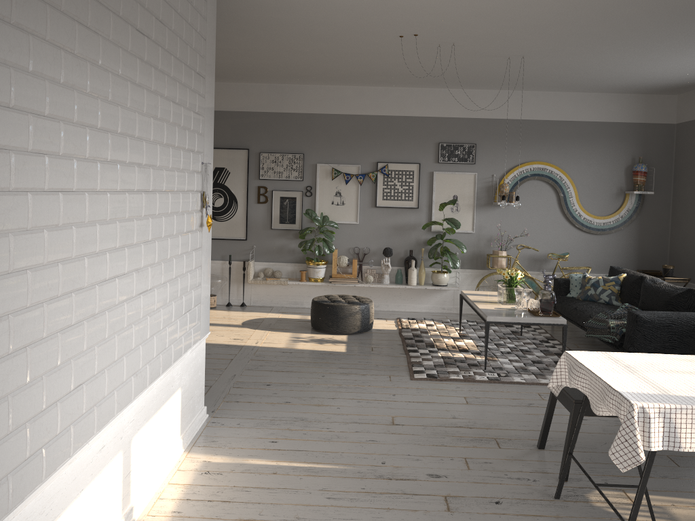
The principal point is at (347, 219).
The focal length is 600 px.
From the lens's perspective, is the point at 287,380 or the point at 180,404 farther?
the point at 287,380

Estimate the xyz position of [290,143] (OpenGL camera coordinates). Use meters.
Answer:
(-0.77, 1.02, -8.07)

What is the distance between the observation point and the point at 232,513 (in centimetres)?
293

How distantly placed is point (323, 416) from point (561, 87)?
544cm

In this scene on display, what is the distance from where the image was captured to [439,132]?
8012mm

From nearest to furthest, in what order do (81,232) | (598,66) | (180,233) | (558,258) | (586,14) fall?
(81,232) → (180,233) → (586,14) → (598,66) → (558,258)

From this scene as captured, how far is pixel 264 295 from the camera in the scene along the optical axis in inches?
322

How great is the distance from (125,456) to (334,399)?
2.08m

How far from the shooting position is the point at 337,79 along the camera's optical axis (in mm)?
7545

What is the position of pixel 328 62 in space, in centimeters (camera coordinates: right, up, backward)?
(-21, 172, -660)

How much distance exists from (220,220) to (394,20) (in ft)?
13.7

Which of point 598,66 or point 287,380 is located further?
point 598,66

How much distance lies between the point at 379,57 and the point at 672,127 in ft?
14.2

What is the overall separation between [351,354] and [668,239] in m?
4.86

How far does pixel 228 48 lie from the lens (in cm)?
608

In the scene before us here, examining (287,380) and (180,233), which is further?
(287,380)

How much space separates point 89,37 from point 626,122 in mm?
7412

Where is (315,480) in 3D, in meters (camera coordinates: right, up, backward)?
(-0.17, -1.43, -3.29)

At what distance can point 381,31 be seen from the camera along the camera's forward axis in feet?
17.3

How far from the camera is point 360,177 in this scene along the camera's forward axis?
316 inches

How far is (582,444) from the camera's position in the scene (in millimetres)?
3887

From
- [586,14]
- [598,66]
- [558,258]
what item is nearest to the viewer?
[586,14]

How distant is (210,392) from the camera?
4.64m
